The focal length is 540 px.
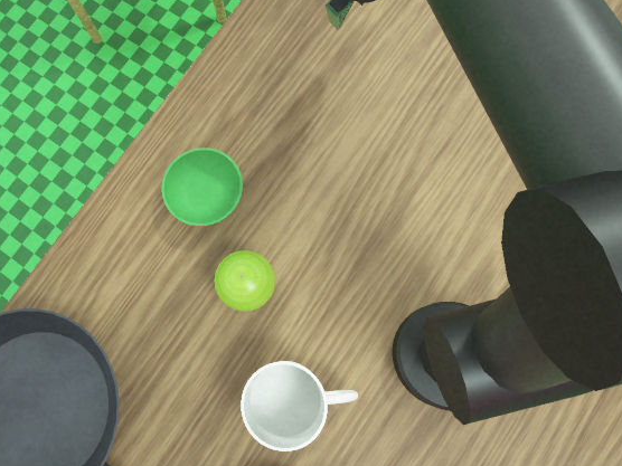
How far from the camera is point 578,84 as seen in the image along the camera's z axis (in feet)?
0.87

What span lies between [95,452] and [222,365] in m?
0.18

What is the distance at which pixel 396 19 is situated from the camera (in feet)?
2.51

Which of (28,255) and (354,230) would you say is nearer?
(354,230)

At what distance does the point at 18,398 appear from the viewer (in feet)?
2.06

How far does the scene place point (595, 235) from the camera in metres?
0.22

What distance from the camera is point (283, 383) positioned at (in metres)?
0.65

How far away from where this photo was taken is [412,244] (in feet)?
2.28

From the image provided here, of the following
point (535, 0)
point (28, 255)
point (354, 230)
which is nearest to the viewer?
point (535, 0)

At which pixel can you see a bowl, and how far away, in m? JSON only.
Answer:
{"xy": [201, 187], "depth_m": 0.698}

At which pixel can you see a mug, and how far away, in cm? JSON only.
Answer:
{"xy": [288, 406], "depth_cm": 64.0}

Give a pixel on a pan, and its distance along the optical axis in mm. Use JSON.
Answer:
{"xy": [26, 418], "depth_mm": 624}

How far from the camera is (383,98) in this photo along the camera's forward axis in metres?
0.74

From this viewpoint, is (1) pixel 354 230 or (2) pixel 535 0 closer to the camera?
(2) pixel 535 0

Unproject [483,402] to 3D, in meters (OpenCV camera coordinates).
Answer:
(0.134, 0.133, 0.439)

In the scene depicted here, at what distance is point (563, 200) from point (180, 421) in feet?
1.76

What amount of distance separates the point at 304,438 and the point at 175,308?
0.737 feet

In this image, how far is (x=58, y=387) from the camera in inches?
24.96

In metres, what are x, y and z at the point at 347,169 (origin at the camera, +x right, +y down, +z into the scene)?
(0.046, -0.083, 0.714)

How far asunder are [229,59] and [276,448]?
511mm
